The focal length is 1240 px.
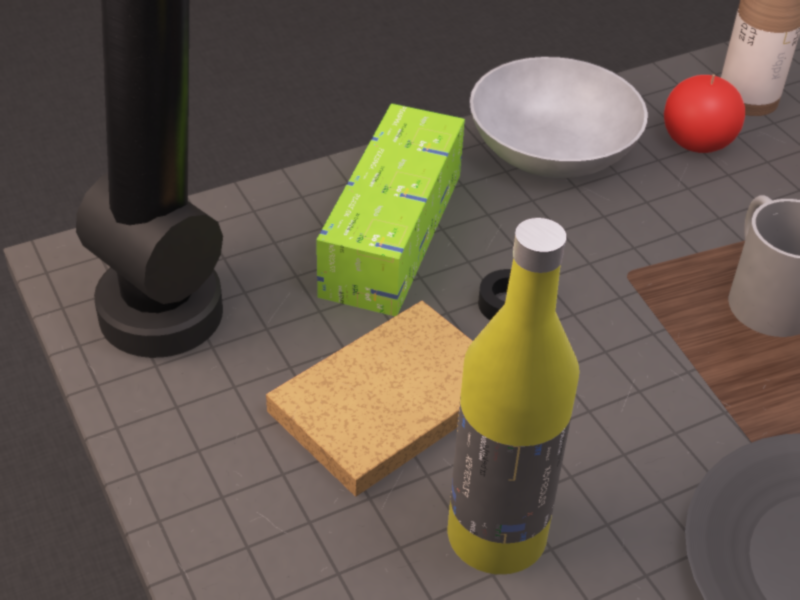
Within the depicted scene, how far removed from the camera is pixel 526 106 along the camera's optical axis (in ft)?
4.324

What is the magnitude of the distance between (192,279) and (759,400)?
488 millimetres

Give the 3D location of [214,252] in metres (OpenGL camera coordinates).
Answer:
(-0.155, 0.040, -1.034)

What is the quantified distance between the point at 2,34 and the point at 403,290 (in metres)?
1.819

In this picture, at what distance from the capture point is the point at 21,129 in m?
2.385

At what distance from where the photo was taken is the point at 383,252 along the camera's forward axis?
106.0 centimetres

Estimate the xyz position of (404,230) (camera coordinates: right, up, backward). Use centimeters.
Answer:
(0.4, 6.1, -108.2)

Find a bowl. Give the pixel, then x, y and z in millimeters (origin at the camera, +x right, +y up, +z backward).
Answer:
(557, 116), at (168, 196, -1319)

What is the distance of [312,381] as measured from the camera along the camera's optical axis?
101.7cm

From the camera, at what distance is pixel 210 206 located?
120.7 centimetres

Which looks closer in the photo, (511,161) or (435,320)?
(435,320)

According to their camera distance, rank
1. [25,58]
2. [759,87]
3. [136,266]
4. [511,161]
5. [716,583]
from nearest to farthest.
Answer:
[716,583], [136,266], [511,161], [759,87], [25,58]

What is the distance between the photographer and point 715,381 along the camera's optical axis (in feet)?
3.482

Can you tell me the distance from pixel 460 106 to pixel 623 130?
1232mm

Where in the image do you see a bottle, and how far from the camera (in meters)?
(514, 415), 0.791 meters

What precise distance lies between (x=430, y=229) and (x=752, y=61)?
410 millimetres

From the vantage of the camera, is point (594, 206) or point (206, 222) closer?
point (206, 222)

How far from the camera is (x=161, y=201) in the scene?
97.5 centimetres

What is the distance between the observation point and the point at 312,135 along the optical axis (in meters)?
2.400
